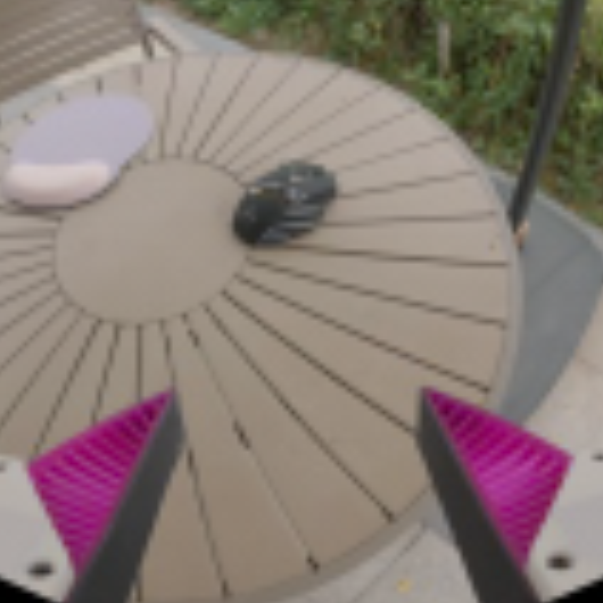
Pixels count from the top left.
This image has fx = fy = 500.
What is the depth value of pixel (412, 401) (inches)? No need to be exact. About 17 in from the camera.
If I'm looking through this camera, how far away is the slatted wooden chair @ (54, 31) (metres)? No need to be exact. It's about 1.02 m away.
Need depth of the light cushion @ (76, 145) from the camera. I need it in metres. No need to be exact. It's roughly 0.64 m from the lens.
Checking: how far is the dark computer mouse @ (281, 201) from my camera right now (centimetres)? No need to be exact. I'd say 52 cm.
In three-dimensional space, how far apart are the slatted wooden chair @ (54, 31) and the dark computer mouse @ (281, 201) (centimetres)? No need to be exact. Roughly 97 cm.
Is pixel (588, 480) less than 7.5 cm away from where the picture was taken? No.
